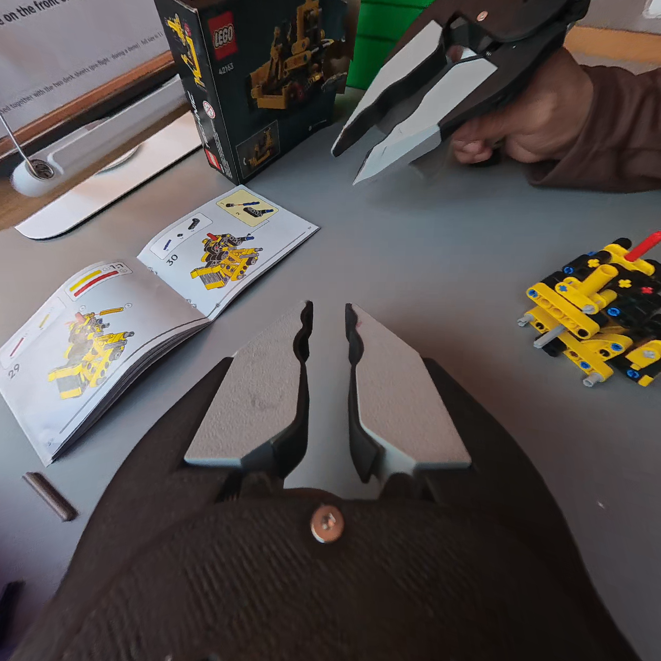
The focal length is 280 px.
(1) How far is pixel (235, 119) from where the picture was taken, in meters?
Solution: About 0.224 meters
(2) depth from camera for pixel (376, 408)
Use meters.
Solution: About 0.076 meters
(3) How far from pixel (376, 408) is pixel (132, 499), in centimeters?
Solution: About 5.8 centimeters
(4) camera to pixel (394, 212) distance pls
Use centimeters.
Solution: About 24.5 centimeters
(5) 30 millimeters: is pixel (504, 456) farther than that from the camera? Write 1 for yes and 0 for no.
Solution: 1
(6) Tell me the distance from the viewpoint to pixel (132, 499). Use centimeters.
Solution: About 5.7 centimeters
